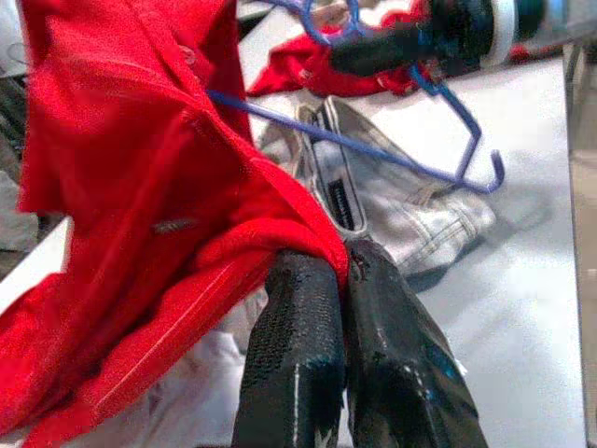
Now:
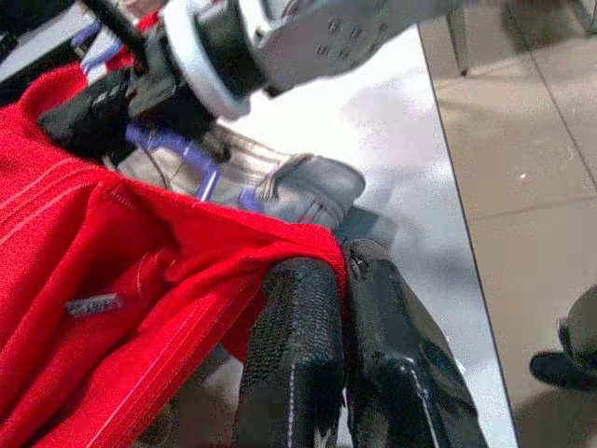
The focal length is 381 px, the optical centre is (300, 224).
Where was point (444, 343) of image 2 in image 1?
on the gripper
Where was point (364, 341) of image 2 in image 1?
on the gripper
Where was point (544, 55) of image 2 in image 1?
out of view
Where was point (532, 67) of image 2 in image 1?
out of view
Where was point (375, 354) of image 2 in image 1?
on the gripper
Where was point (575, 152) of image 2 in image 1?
out of view
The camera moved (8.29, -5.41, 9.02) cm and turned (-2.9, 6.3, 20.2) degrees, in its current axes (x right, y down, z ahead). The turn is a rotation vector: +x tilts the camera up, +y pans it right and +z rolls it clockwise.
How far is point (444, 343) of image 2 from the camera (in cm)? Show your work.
Same point in image 1: it moves with the camera, so can't triangulate
Depth ≈ 6.5 cm
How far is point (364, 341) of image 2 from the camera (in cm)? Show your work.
Same point in image 1: it moves with the camera, so can't triangulate
Depth ≈ 6.2 cm
